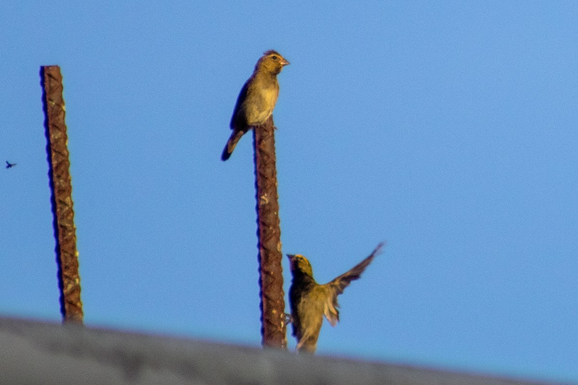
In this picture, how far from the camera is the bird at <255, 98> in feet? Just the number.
5

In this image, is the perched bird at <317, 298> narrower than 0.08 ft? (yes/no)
No.

